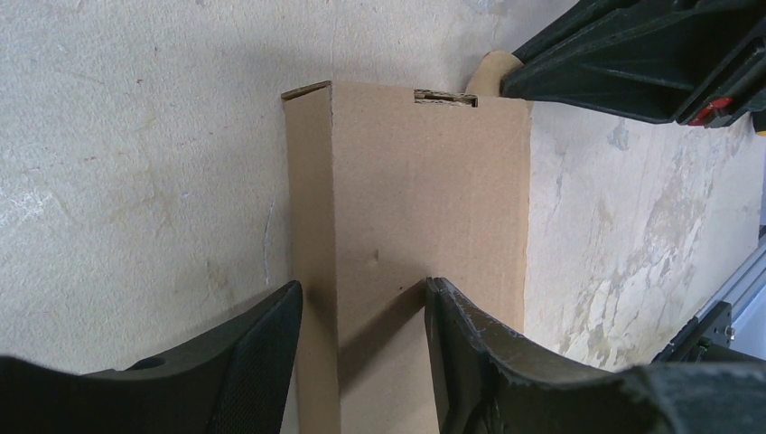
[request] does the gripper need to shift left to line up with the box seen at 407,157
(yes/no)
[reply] No.
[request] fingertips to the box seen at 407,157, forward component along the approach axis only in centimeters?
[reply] 2.4 cm.
